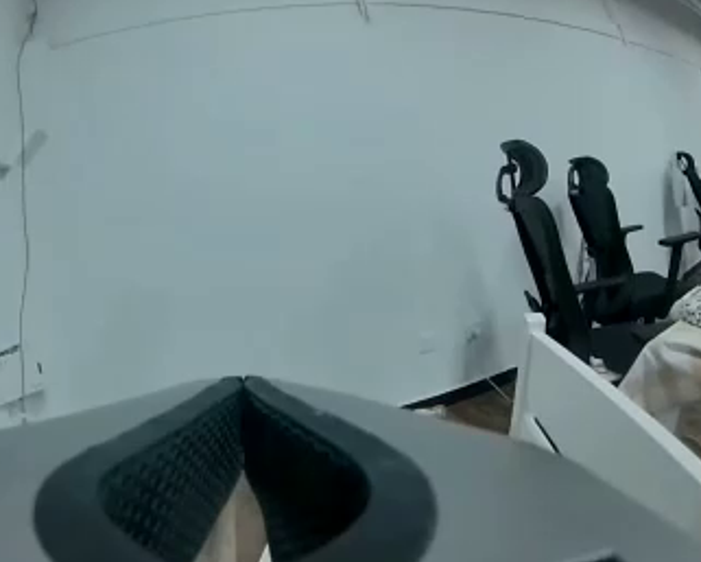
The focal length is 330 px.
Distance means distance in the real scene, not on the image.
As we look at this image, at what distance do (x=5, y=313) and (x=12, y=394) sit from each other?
0.32 meters

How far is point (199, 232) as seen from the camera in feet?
3.97

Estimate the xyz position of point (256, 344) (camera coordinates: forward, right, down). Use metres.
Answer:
(1.339, -0.376, 0.270)

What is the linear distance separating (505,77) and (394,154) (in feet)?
2.85

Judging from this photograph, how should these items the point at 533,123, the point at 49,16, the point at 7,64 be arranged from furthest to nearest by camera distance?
1. the point at 533,123
2. the point at 49,16
3. the point at 7,64

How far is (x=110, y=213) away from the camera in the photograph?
3.524 ft

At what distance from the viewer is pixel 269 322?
134.6 centimetres

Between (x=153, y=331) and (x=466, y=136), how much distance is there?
1683mm

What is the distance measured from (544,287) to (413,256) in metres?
0.57

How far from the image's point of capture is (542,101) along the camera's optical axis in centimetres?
171.8

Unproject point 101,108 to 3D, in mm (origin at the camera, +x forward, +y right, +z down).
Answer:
(996, -1015, -720)

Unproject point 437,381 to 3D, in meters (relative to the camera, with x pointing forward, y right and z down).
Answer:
(1.641, 0.424, 0.477)

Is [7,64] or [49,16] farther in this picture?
[49,16]

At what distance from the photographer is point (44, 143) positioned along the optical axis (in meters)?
0.93

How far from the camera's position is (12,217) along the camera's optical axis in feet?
2.83

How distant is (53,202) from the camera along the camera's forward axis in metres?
0.98

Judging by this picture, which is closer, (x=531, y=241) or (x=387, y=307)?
(x=531, y=241)

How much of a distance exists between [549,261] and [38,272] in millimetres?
1825

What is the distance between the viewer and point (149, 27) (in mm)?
1007

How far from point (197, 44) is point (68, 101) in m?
0.64

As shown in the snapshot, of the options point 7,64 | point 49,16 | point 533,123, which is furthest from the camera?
point 533,123

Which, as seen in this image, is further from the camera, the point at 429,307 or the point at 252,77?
the point at 429,307

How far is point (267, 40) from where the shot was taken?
119.7 cm
